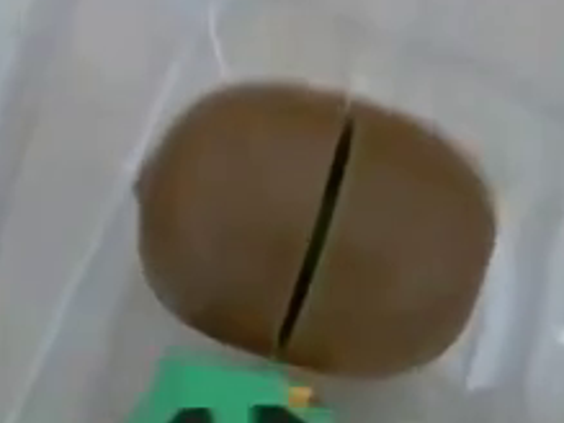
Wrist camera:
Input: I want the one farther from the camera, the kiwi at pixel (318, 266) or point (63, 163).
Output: Point (63, 163) is farther.
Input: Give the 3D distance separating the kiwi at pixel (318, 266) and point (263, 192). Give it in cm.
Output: Just about 1.6 centimeters.
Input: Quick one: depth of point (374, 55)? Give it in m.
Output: Depth: 0.198 meters.
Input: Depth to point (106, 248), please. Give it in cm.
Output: The depth is 19.2 centimeters.
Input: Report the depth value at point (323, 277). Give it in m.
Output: The camera is 0.142 meters from point (323, 277).
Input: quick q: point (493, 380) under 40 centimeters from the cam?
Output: Yes.
